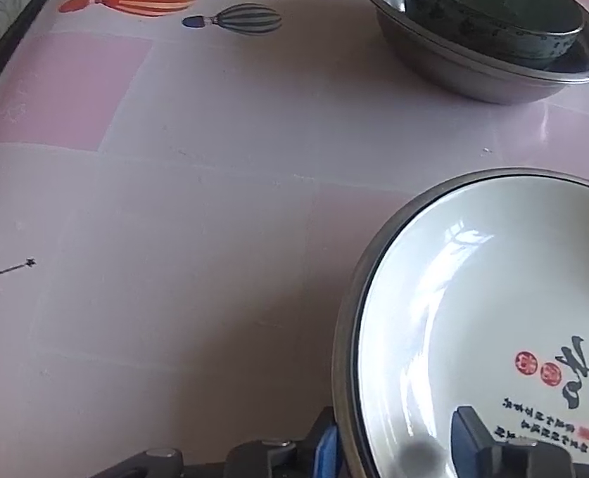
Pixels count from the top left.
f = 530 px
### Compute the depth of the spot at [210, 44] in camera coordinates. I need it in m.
0.294

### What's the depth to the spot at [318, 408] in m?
0.176

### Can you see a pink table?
Yes.

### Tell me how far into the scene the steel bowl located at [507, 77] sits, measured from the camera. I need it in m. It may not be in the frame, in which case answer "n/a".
0.249

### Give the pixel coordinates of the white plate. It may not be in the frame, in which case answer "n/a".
[534, 323]

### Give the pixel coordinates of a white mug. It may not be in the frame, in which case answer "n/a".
n/a

